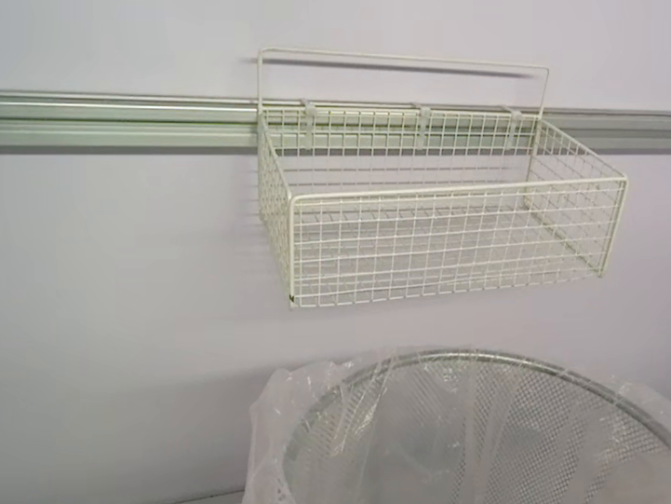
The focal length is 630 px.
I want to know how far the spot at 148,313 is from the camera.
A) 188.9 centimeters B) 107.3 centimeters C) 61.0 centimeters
C
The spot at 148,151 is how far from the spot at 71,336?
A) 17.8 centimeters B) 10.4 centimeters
A
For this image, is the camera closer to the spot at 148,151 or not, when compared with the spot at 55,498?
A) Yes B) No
A
